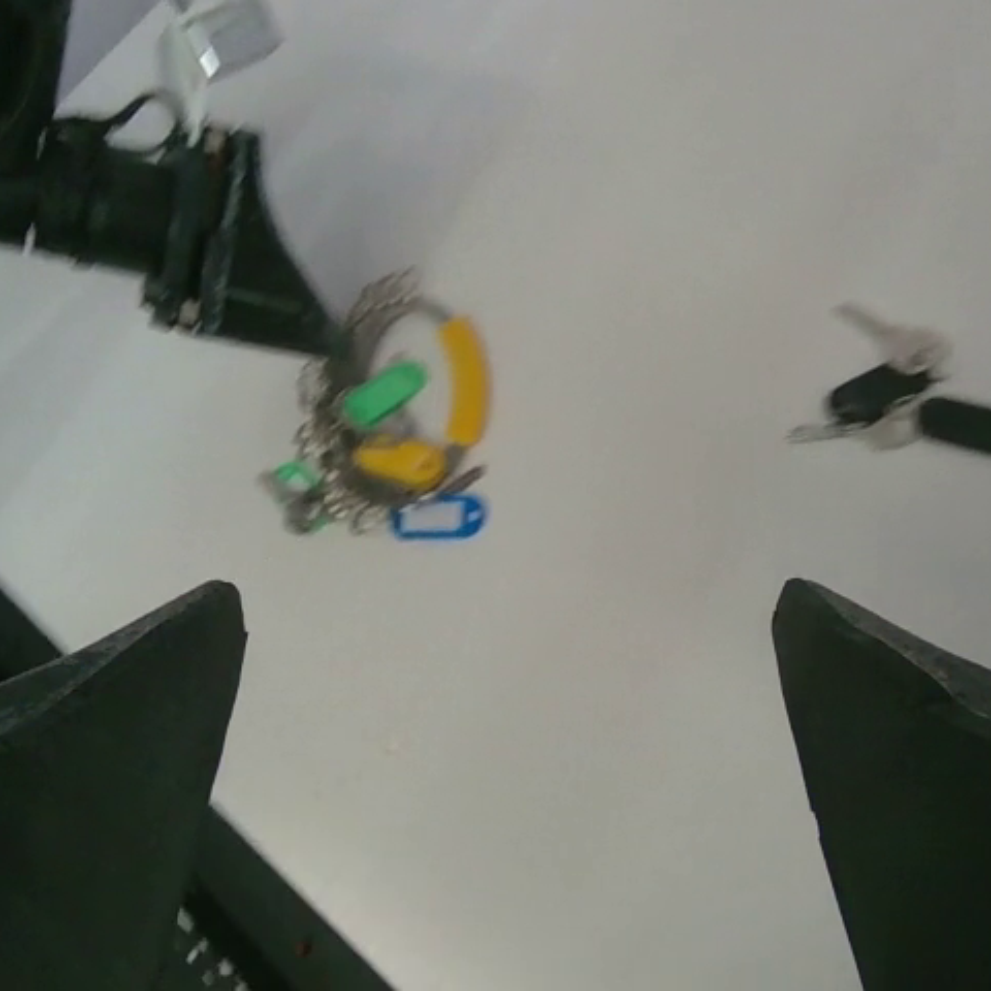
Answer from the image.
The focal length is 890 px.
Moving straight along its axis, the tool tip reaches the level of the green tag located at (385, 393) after 25.9 centimetres.
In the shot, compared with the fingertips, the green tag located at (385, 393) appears higher.
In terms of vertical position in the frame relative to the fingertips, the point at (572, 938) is further down.
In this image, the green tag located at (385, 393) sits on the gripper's left.
